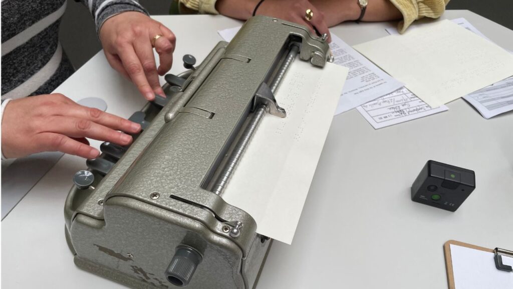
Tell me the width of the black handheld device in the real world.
Roughly 5 centimeters.
